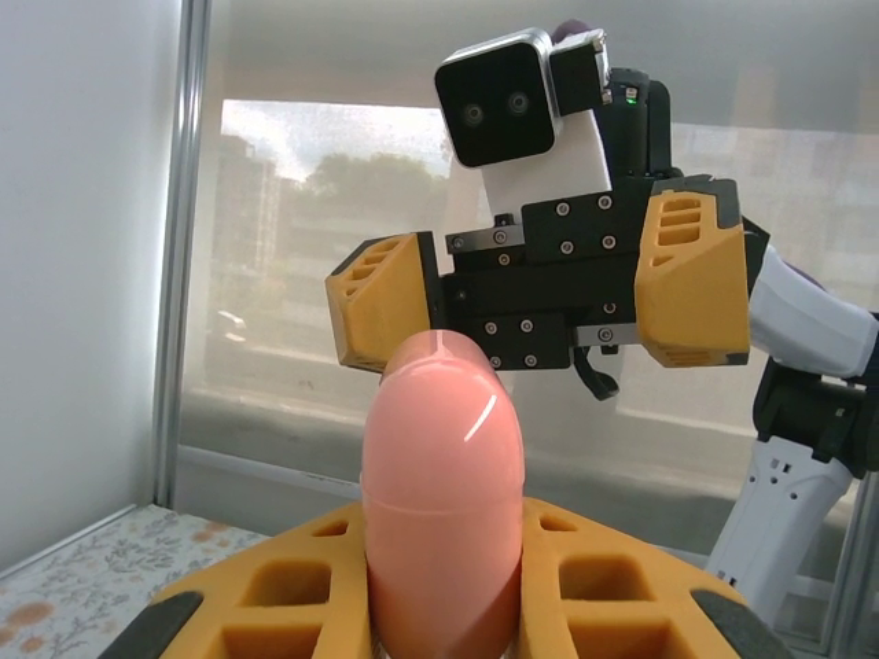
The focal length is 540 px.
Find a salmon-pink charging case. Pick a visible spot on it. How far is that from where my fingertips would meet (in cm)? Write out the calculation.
Where the fingertips would meet: pixel (444, 531), depth ≈ 9.3 cm
Salmon-pink charging case: pixel (444, 460), depth ≈ 6.1 cm
Forward = object depth − fingertip depth = 6.1 − 9.3 = -3.2 cm
Right of the fingertips ≈ -0.1 cm
Down from the fingertips ≈ -2.0 cm
Straight-line distance = √(forward² + right² + down²) = √((-3.2)² + (-0.1)² + (-2.0)²) = 3.8 cm
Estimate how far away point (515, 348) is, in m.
0.228
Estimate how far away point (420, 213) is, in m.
0.835
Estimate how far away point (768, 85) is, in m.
0.727
